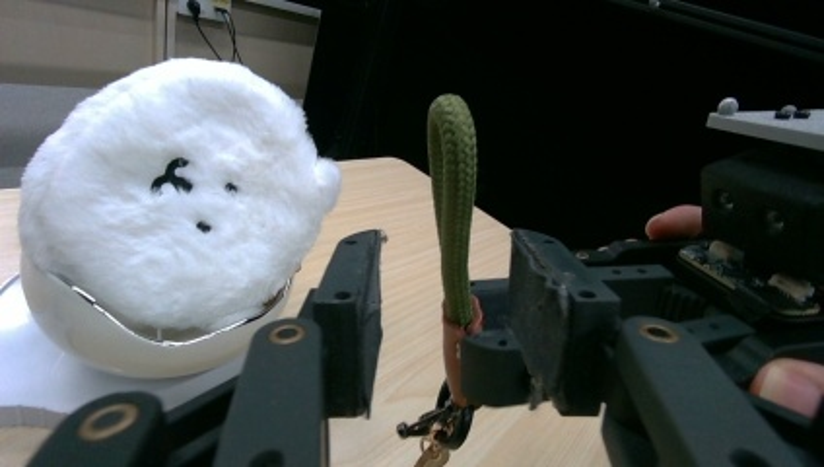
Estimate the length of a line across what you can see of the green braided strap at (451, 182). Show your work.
Actual span ≈ 6.6 cm
Edge pixels: (451, 96), (451, 320)
Apparent span = 320 - 96 = 224 px
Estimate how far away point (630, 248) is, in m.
0.176
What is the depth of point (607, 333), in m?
0.075
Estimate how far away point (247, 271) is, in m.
0.227
